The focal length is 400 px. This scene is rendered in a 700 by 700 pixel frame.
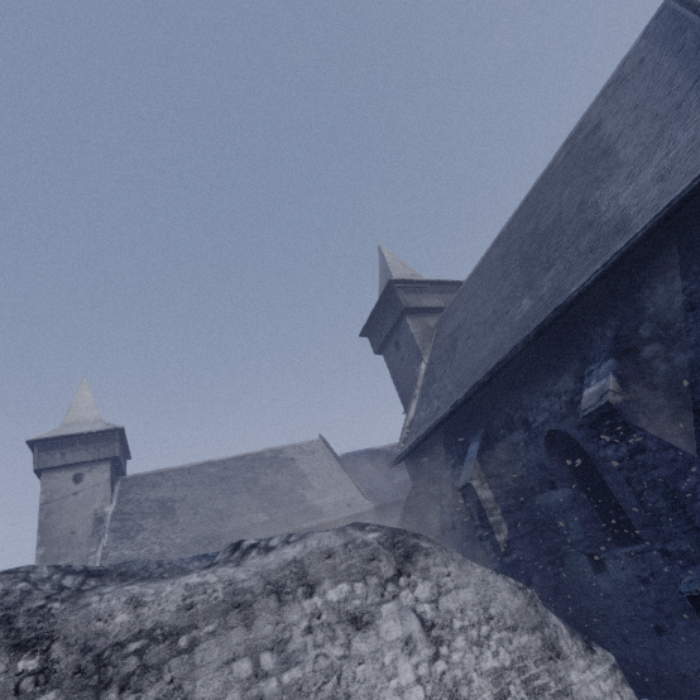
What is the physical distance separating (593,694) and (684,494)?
496 centimetres

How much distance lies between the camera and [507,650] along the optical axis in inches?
102

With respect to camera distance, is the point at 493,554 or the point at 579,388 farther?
the point at 493,554

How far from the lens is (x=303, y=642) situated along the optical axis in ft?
7.94

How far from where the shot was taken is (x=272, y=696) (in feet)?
7.36

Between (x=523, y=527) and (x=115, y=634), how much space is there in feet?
31.9

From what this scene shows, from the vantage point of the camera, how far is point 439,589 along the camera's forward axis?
2.75m

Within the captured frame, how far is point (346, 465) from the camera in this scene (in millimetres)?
26443

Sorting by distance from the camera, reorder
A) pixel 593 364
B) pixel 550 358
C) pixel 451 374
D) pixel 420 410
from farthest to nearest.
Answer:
pixel 420 410 > pixel 451 374 > pixel 550 358 > pixel 593 364

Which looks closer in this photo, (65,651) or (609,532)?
(65,651)

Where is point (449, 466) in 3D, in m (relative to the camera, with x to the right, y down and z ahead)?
(3.17, 3.74, 12.78)

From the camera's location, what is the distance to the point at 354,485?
2363cm

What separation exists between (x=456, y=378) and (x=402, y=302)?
6.84 m

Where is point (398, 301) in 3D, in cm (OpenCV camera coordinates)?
(233, -229, 1925)

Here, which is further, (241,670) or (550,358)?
(550,358)

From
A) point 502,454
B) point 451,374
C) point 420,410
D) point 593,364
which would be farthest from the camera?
point 420,410

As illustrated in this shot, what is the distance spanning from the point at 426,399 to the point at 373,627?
1305 centimetres

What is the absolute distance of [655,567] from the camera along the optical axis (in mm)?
7359

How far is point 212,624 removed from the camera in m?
2.39

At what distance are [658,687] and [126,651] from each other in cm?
995

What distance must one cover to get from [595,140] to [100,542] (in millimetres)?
24162

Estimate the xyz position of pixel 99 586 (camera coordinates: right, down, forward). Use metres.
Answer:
(-1.58, 1.50, 2.53)

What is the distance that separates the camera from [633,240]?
22.8 feet
